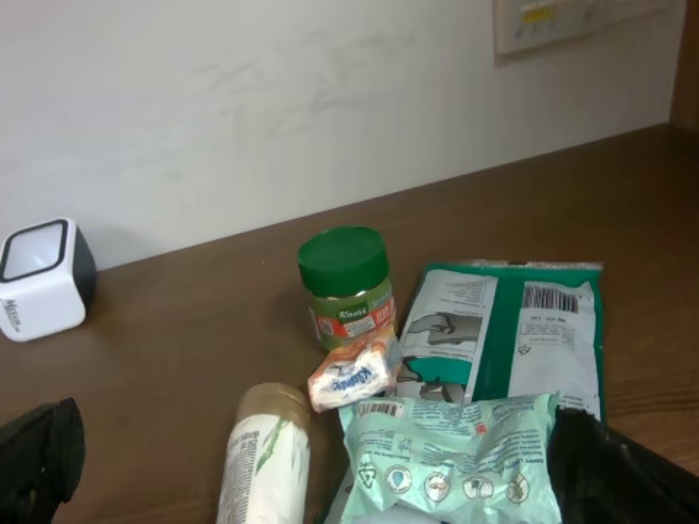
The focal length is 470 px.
In the real scene, point x=207, y=462 and the cream tube located at x=268, y=463 are separated by 3.5 inches, point to point.
Relative to the camera, the cream tube located at x=268, y=463 sits at a depth of 9.5 inches.
The range offset of point x=411, y=214 beyond the dark green packet located at x=513, y=328 is 8.9 inches.
Seen from the camera, point x=340, y=430 lies at a depth of 12.3 inches.
Of point x=516, y=478 and point x=501, y=227, the shallower in depth is point x=516, y=478.
From the lens, point x=332, y=310 is about 13.6 inches away.
Comparing point x=650, y=288 with point x=207, y=462, the object at greater depth is point x=650, y=288.
